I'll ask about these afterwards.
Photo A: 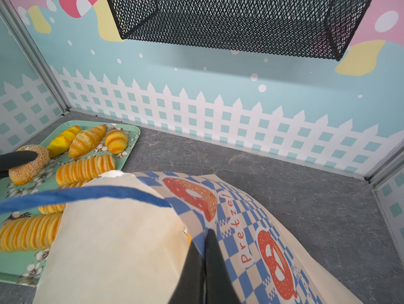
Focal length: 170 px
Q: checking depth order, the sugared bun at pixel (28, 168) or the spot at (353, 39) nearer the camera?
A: It's the spot at (353, 39).
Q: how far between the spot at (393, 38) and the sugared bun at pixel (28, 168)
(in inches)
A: Looks like 33.2 inches.
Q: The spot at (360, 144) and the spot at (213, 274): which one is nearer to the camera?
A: Closer: the spot at (213, 274)
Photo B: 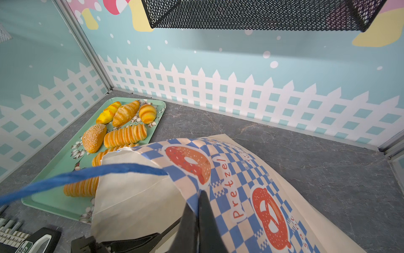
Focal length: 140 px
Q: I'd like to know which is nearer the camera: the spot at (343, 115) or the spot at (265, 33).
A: That's the spot at (265, 33).
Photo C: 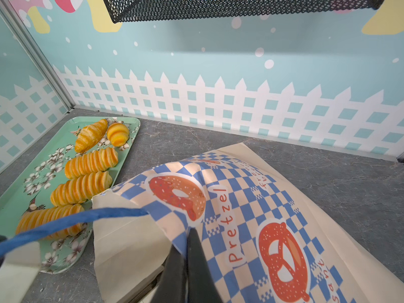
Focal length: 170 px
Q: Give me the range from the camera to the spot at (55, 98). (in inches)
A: Roughly 26.7 inches.
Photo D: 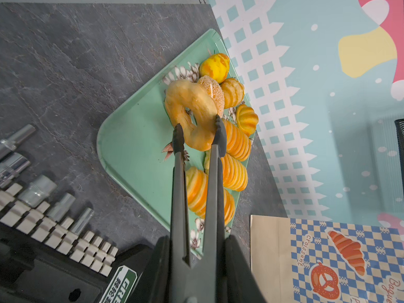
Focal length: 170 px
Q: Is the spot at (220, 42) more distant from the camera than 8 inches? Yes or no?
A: yes
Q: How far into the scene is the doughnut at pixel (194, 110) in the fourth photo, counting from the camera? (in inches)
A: Estimated at 8.5 inches.
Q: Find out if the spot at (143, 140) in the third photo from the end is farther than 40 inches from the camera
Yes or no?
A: no
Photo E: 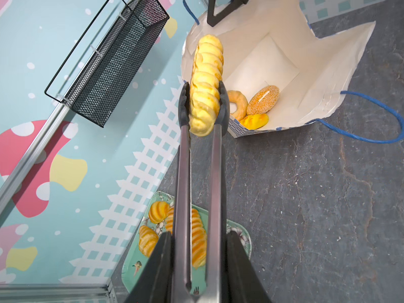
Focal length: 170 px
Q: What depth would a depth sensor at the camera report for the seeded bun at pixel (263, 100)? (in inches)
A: 18.9 inches from the camera.
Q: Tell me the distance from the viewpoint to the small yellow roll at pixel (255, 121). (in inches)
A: Close to 18.3 inches.
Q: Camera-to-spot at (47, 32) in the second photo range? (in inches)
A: Somewhere near 21.5 inches.
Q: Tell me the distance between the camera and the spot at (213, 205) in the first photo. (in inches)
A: I'd estimate 4.4 inches.
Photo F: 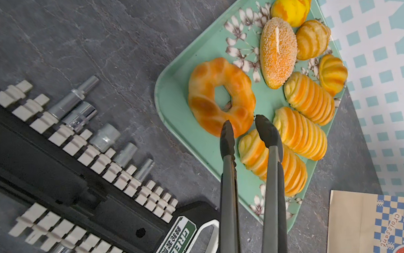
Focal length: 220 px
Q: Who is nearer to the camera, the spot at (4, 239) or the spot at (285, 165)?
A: Pretty sure it's the spot at (4, 239).
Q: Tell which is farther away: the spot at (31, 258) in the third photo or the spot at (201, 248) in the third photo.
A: I'd go with the spot at (31, 258) in the third photo.
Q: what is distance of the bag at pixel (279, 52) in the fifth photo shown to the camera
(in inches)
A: Close to 18.7 inches.
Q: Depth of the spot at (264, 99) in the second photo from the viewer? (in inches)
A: Around 20.0 inches.
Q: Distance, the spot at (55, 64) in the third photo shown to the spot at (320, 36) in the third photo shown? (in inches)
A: I'd say 33.5 inches.
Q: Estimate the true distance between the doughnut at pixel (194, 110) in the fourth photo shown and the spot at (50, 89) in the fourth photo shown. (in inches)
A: They're about 6.2 inches apart.
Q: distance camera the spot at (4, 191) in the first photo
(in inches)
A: Around 18.7 inches.
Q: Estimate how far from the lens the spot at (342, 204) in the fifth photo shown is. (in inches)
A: Close to 13.1 inches.
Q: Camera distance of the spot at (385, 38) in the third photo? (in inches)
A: It's roughly 13.6 inches from the lens.
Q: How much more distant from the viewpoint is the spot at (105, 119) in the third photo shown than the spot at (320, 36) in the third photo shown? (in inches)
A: By about 9.3 inches.
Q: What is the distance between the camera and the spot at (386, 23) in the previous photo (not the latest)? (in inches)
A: It's about 16.8 inches away.
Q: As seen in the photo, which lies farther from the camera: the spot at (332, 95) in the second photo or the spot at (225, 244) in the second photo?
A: The spot at (332, 95) in the second photo is further.
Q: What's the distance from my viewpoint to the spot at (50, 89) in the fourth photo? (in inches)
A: 6.9 inches from the camera.
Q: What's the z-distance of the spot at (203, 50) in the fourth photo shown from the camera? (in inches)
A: Its depth is about 16.7 inches.
